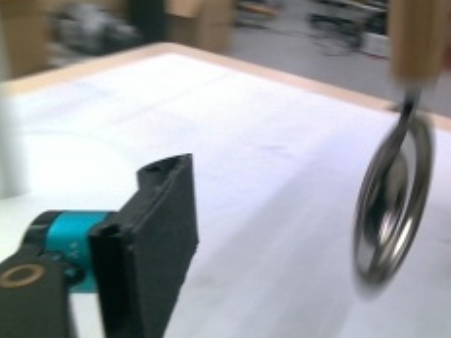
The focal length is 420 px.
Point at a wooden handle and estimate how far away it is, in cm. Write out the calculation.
Pixel: (418, 41)
Edge pixels: (391, 6), (445, 9)
Apparent span = sqrt((445 - 391)^2 + (9 - 6)^2) = 54 px
Actual span: about 2.0 cm
Distance from the camera = focal length * actual span / apparent span = 420 * 2.0 / 54 = 15.6 cm
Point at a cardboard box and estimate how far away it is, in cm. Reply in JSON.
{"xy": [199, 6], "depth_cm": 252.1}
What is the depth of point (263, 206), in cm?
35.5
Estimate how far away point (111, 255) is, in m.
0.069
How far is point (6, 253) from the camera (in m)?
0.261
